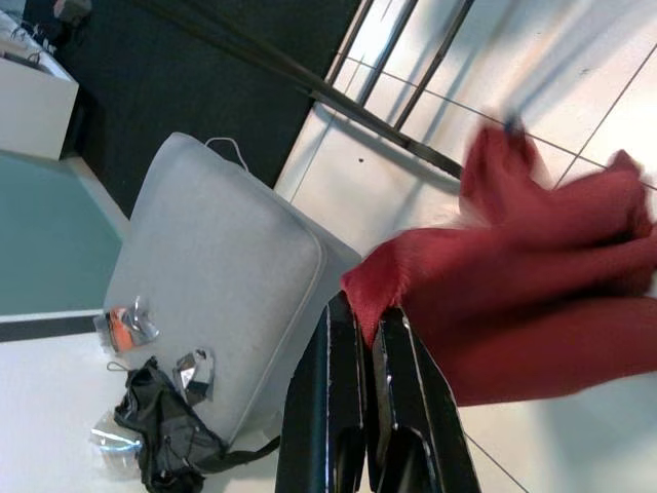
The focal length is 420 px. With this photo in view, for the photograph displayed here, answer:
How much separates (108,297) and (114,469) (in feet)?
1.405

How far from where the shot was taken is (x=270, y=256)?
73.8cm

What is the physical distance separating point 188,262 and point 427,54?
72.4 cm

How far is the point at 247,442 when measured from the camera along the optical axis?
84.8cm

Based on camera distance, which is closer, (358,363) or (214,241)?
(358,363)

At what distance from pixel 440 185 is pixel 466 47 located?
316 mm

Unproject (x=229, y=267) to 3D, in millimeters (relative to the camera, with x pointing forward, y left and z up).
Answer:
(794, 194, -44)

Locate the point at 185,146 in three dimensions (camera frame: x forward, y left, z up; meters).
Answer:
(0.958, 0.335, 0.225)

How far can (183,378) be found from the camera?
0.837m

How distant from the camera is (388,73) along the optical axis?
104.9 cm

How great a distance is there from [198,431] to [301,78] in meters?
0.661

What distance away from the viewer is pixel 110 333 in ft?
3.470

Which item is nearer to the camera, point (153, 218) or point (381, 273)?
point (381, 273)

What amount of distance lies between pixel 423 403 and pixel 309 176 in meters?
1.159

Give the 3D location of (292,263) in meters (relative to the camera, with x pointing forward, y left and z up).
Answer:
(0.718, 0.067, -0.033)

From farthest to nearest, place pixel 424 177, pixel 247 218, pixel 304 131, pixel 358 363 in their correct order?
pixel 304 131 > pixel 424 177 > pixel 247 218 > pixel 358 363

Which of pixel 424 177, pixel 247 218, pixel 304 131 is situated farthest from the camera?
pixel 304 131

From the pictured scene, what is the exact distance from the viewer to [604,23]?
0.776 metres

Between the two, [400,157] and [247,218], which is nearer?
[247,218]

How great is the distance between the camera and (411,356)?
0.077m

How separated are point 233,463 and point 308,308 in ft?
1.160

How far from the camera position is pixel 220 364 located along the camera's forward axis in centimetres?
79.3

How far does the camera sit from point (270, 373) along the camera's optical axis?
0.784 metres
